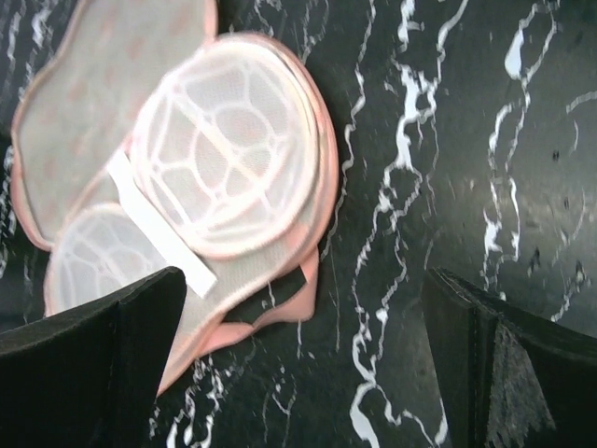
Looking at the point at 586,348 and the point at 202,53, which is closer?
the point at 586,348

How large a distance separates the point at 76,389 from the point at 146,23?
368mm

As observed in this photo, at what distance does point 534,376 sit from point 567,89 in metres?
0.189

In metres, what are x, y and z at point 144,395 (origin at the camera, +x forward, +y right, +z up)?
(0.115, -0.043, -0.048)

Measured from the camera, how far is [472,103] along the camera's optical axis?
22.5 cm

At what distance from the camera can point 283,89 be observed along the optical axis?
0.871 ft

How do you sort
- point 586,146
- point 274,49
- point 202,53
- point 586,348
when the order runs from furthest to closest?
1. point 202,53
2. point 274,49
3. point 586,146
4. point 586,348

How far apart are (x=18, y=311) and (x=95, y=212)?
20.0cm

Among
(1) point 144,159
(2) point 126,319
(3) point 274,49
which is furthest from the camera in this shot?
(1) point 144,159

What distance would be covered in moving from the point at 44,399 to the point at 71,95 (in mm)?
428

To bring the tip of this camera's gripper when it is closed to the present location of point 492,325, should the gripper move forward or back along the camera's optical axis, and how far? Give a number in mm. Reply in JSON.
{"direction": "back", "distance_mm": 61}

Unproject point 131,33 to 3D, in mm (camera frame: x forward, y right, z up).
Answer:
(380, -152, 175)

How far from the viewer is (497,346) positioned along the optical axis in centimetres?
8.6

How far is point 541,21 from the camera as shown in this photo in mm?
209

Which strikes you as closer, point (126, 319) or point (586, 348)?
point (586, 348)

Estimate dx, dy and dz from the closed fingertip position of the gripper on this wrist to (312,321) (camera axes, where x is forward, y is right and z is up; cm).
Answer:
(11.9, 0.8, -4.6)

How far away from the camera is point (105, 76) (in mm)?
396

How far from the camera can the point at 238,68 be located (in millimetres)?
282

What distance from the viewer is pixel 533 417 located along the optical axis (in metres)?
0.072

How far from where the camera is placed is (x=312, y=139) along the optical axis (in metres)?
0.253

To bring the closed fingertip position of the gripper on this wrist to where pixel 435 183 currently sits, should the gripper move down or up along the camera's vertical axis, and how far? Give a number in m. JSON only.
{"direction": "up", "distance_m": 0.042}

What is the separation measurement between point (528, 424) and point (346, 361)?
18.8cm

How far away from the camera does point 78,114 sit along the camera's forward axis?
16.35 inches

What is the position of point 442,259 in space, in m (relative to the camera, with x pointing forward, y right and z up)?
(0.228, 0.083, -0.020)

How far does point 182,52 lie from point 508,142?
0.266 metres

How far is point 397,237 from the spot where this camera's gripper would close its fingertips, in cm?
11.1

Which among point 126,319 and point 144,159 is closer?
point 126,319
